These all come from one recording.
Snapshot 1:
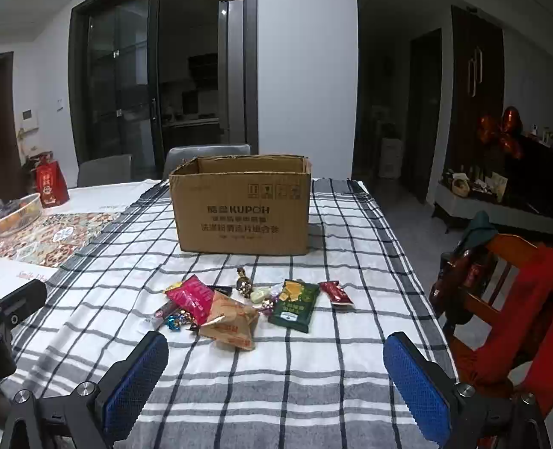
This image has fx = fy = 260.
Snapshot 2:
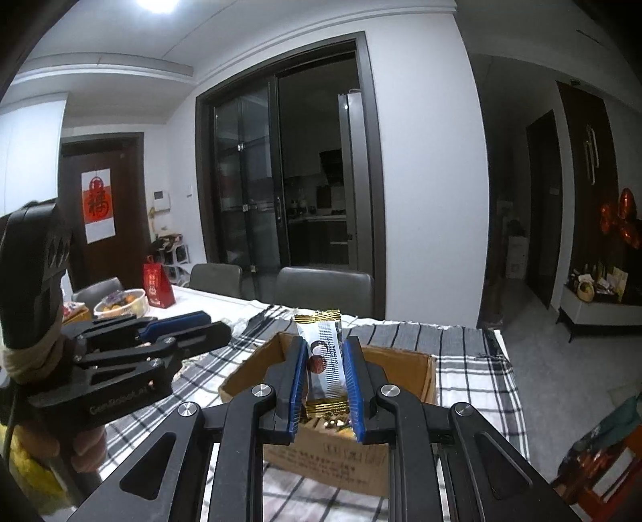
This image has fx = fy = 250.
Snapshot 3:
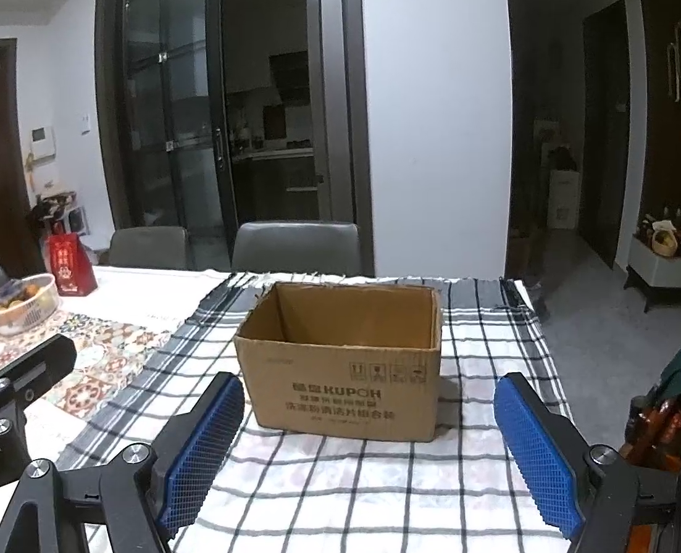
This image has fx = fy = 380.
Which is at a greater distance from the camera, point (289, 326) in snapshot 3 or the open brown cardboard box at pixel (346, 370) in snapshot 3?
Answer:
point (289, 326) in snapshot 3
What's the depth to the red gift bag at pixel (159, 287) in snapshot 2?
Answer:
83.4 cm
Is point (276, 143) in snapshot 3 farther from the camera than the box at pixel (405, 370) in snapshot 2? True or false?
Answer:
true
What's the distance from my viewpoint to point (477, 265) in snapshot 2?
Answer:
118.6 cm
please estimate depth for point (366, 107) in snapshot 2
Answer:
115.1 cm
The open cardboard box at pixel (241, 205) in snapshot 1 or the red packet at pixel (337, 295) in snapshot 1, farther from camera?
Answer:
the open cardboard box
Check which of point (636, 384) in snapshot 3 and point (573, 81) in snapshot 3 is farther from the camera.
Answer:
point (573, 81) in snapshot 3
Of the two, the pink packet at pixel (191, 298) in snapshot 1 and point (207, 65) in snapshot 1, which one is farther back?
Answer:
point (207, 65) in snapshot 1
